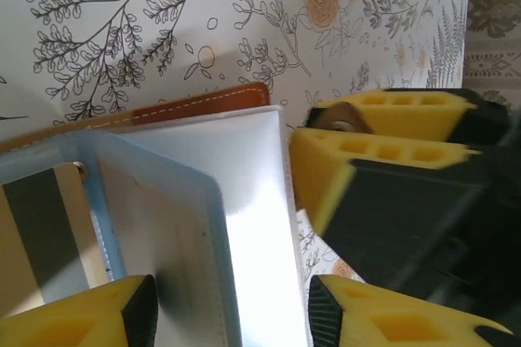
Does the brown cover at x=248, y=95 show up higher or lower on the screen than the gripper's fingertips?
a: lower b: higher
b
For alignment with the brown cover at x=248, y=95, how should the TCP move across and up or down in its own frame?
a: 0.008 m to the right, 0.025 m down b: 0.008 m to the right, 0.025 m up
b
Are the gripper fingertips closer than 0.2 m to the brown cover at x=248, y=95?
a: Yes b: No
a
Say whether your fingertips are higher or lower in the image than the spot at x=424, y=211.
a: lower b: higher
a
